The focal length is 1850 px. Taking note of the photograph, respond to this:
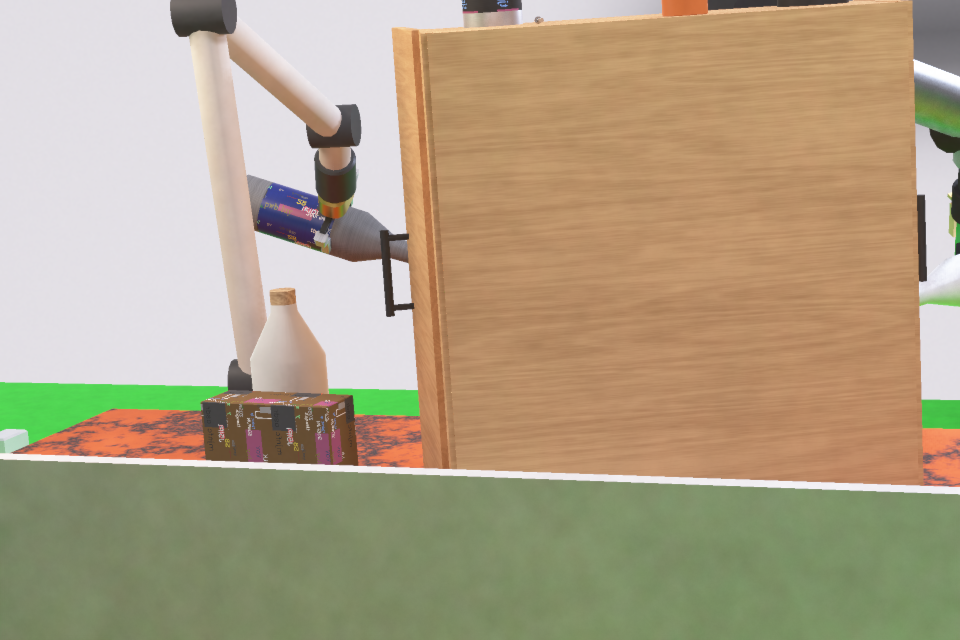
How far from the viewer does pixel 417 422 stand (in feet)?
9.17

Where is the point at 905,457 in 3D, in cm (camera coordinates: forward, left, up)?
(194.0, -44.6, -14.4)

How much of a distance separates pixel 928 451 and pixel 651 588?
1.01 meters

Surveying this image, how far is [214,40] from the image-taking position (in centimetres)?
212.4

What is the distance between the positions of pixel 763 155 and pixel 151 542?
28.30 inches

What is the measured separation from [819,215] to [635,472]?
0.33m

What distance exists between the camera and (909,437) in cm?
193.6

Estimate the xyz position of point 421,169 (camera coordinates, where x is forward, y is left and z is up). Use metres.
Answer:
(2.065, 0.065, 0.168)

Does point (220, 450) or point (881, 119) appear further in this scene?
point (220, 450)

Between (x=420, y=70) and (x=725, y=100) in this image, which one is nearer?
(x=725, y=100)

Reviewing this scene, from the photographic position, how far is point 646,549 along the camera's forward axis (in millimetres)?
1532

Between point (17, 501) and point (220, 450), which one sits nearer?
point (17, 501)

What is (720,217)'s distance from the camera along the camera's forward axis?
1.89 meters

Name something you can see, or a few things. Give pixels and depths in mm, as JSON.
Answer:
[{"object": "bottle", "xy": [307, 219], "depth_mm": 2658}]

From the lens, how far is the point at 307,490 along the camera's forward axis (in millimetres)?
1636

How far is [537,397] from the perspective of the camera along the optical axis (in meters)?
1.91

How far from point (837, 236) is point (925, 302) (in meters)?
0.89

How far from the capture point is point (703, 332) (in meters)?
1.91
